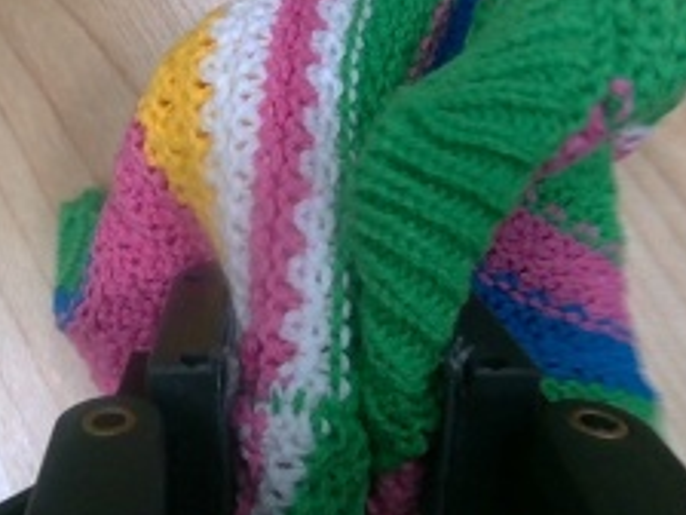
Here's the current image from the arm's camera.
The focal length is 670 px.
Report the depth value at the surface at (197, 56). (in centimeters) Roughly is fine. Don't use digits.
Nine centimetres

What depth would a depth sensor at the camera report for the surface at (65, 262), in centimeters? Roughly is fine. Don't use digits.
Ten centimetres

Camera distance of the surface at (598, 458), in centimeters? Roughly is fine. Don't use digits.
Seven centimetres

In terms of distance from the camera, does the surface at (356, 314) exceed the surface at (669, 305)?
No

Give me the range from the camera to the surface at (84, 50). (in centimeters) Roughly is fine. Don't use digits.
Twelve centimetres

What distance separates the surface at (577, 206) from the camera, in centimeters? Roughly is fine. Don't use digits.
Ten centimetres

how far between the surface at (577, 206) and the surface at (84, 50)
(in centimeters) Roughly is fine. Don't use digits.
Nine centimetres

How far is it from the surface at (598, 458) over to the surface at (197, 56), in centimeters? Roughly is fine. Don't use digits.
Seven centimetres

